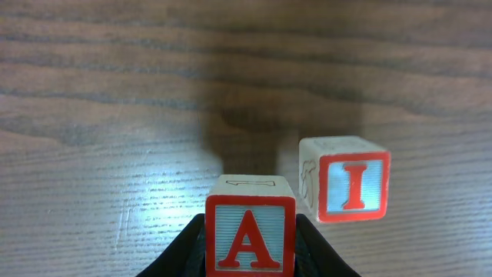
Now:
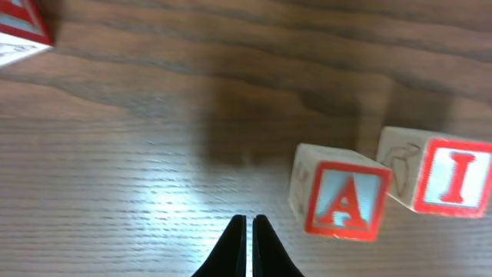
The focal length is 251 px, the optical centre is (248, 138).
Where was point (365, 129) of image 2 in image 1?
[288, 141]
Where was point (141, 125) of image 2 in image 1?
[75, 152]
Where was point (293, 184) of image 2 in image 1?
hidden
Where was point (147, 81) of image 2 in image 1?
[75, 112]
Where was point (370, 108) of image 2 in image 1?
[290, 122]
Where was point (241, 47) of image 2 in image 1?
[160, 74]
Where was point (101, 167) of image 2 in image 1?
[43, 194]
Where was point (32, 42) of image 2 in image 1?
out of view
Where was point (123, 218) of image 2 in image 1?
[70, 239]
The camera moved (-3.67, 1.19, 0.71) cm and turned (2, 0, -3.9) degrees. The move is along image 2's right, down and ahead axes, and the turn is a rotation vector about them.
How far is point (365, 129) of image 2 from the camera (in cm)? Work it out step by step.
Match in image 1: (288, 141)
Lens distortion: small
Without the rotation = (288, 141) rotated by (-2, 0, 3.9) degrees = (287, 152)
Disparity in x = 287 − 365 = -78 px
Pixels from centre = 287 − 248 = 39 px
Depth = (focal length × move right − pixels from centre × move ahead) ÷ disparity = (251 × (-3.67) − 39 × 0.71) ÷ (-78) = (-921.17 − 27.69) ÷ (-78) = -948.86 ÷ (-78) = 12.2 cm
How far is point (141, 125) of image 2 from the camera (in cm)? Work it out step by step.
Match in image 1: (75, 152)
Lens distortion: small
Without the rotation = (75, 152) rotated by (-2, 0, 3.9) degrees = (74, 149)
Disparity in x = 74 − 141 = -67 px
Pixels from centre = 74 − 248 = -174 px
Depth = (focal length × move right − pixels from centre × move ahead) ÷ disparity = (251 × (-3.67) − (-174) × 0.71) ÷ (-67) = (-921.17 − (-123.54)) ÷ (-67) = -797.63 ÷ (-67) = 11.9 cm
